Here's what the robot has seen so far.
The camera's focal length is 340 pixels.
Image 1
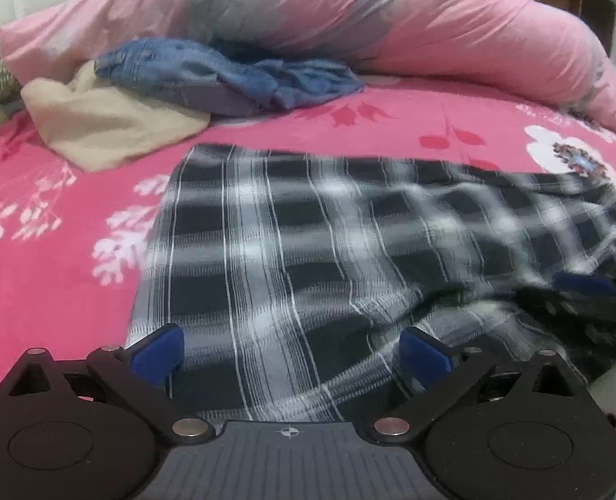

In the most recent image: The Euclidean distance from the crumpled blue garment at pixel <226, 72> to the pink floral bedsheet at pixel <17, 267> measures 12 inches.
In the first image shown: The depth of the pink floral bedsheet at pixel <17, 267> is 7 inches.
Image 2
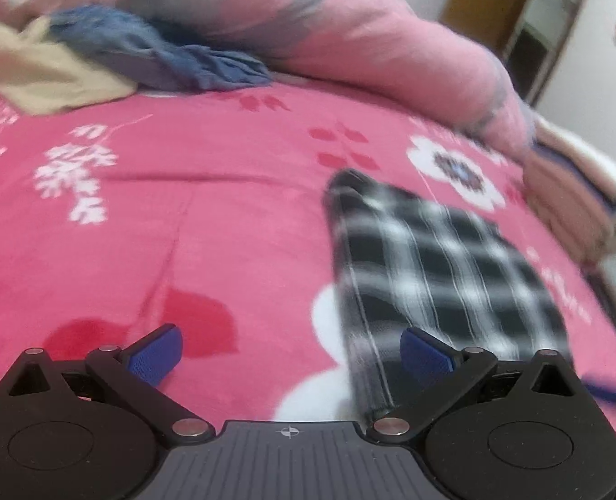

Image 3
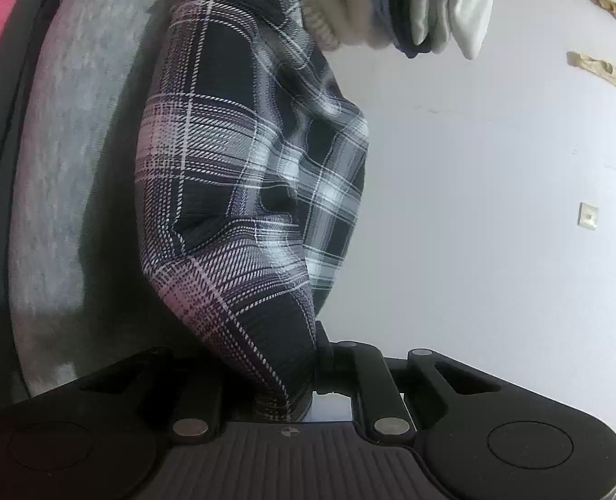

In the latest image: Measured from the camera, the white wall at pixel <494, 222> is 41 inches away.
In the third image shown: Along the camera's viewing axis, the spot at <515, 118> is 39 inches out.
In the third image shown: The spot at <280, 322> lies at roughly 4 inches from the camera.
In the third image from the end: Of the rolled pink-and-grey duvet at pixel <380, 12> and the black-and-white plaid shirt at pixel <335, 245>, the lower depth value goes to the black-and-white plaid shirt.
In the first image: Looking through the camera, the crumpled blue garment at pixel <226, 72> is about 14 inches away.
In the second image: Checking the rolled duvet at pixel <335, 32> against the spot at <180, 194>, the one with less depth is the spot at <180, 194>.
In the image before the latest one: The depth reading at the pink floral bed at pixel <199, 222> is 9 inches.
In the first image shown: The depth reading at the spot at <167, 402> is 3 inches.
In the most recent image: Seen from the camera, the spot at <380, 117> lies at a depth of 43 inches.
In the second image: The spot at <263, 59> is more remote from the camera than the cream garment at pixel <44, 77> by 13 inches.
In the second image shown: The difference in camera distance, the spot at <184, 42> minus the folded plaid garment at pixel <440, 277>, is 10 inches.
